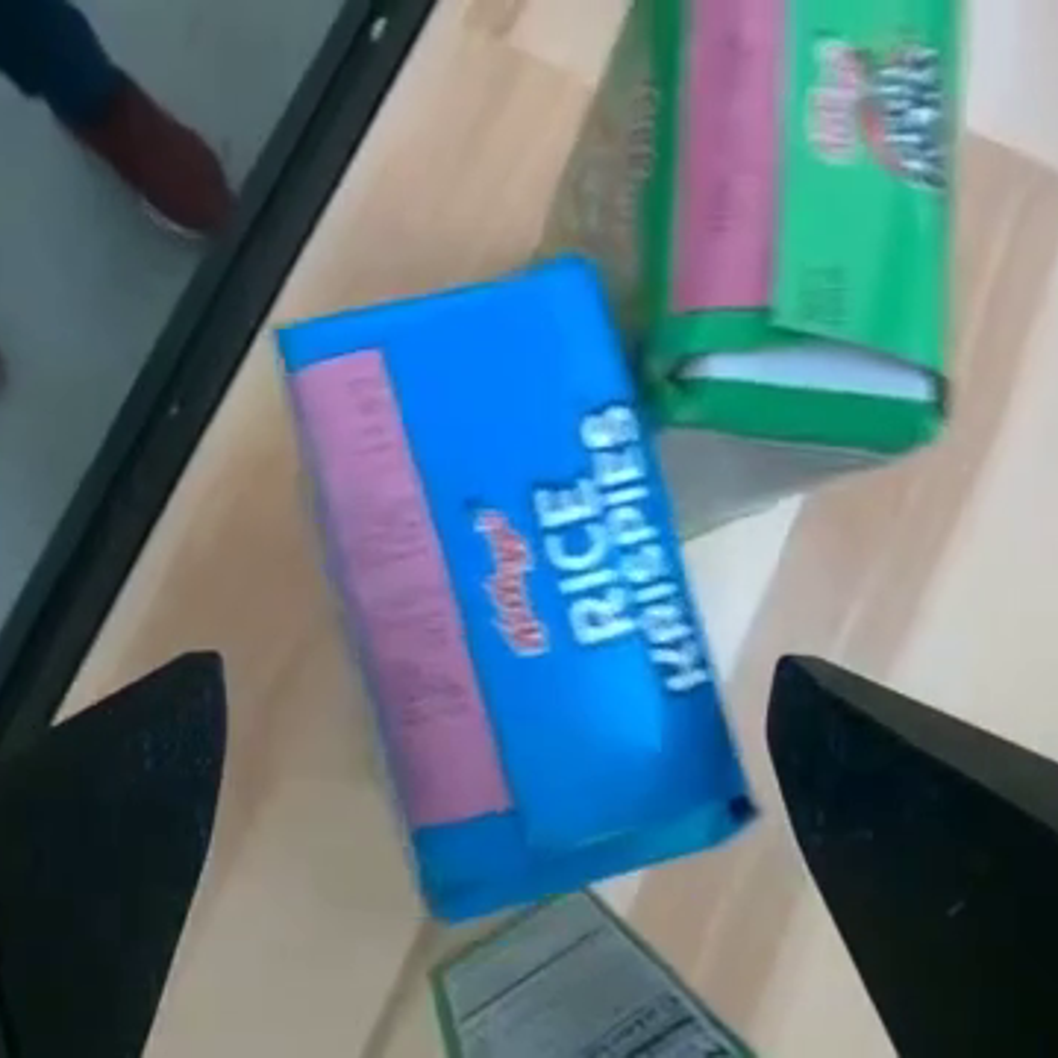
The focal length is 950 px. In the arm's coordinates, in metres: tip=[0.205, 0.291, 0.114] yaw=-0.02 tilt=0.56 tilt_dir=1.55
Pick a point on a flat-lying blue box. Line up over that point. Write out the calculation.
Flat-lying blue box: pixel (521, 589)
Spot straight below the gripper: (502, 693)
Error right in the image ~ 0.002 m
Error up in the image ~ 0.011 m
Image right, in the arm's axes = (cos(yaw), sin(yaw)) = (cos(-0.02), sin(-0.02)) = (1.000, -0.020)
Image up, in the arm's axes = (-sin(yaw), cos(yaw)) = (0.020, 1.000)
Move = error right * image right + error up * image up = 0.002 * (1.000, -0.020) + 0.011 * (0.020, 1.000) = (0.002, 0.011) m
Goal = tip + move = (0.205, 0.291) + (0.002, 0.011) = (0.207, 0.302) m
Distance to move = sqrt(0.002**2 + 0.011**2) = 0.011 m
Lined up before moving (within 0.02 m)? 0.011 < 0.02, so yes
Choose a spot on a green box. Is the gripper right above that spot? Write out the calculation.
Green box: pixel (800, 210)
Spot straight below the gripper: (502, 693)
Error right in the image ~ 0.035 m
Error up in the image ~ 0.056 m
Image right, in the arm's axes = (cos(yaw), sin(yaw)) = (cos(-0.02), sin(-0.02)) = (1.000, -0.020)
Image up, in the arm's axes = (-sin(yaw), cos(yaw)) = (0.020, 1.000)
Move = error right * image right + error up * image up = 0.035 * (1.000, -0.020) + 0.056 * (0.020, 1.000) = (0.036, 0.055) m
Goal = tip + move = (0.205, 0.291) + (0.036, 0.055) = (0.241, 0.346) m
Distance to move = sqrt(0.036**2 + 0.055**2) = 0.066 m
Lined up (within 0.02 m)? 0.066 >= 0.02, so no
